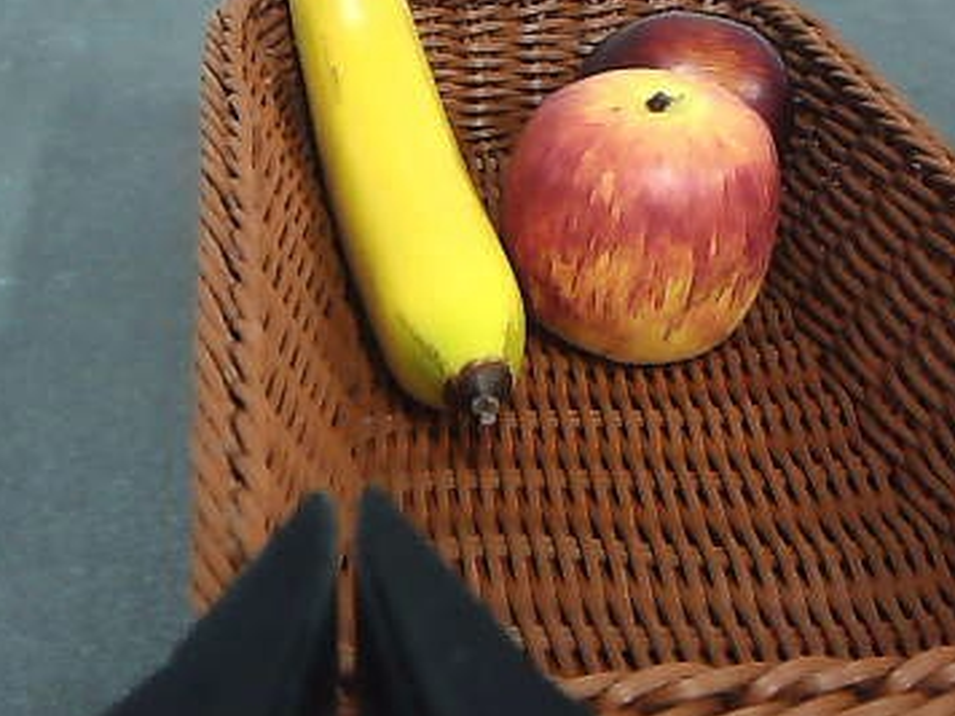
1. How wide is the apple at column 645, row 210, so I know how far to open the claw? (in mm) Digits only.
67
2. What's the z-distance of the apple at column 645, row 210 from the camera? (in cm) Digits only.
29.0
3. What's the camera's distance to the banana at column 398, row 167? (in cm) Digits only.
32.2
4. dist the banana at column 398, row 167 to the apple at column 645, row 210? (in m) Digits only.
0.067
